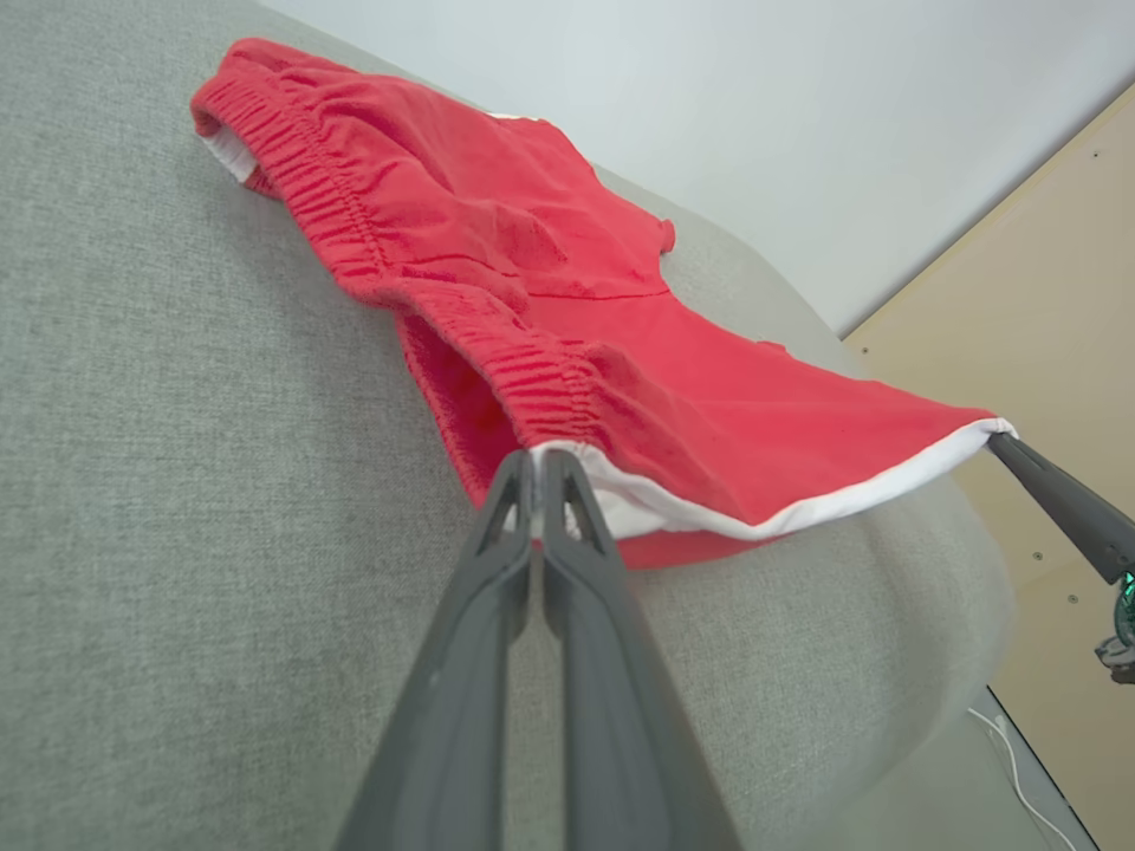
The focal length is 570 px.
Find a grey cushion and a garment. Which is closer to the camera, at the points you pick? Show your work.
Grey cushion: at (122, 512), depth ≈ 12.1 cm
Garment: at (412, 175), depth ≈ 17.8 cm
Depths: 12.1 < 17.8
Closer: grey cushion
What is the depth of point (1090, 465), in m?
0.873
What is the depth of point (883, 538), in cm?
34.8
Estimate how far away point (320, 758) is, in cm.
12.1
